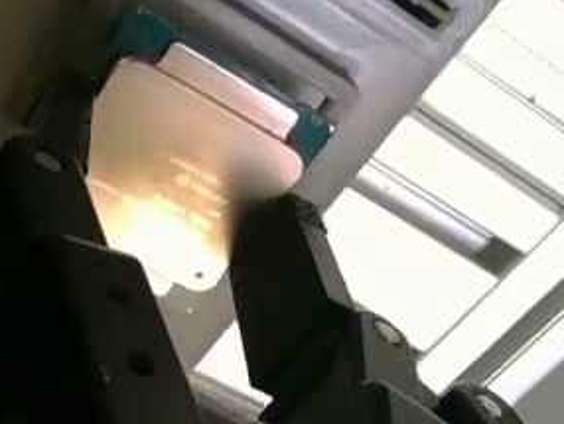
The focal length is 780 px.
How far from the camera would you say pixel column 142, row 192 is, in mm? 145 millimetres
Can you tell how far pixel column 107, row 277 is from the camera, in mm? 87 millimetres
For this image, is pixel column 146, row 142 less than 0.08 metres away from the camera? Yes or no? no
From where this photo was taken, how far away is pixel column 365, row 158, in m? 0.188 metres
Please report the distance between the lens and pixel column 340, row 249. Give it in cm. 21.0 centimetres
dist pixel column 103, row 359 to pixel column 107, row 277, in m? 0.015 metres
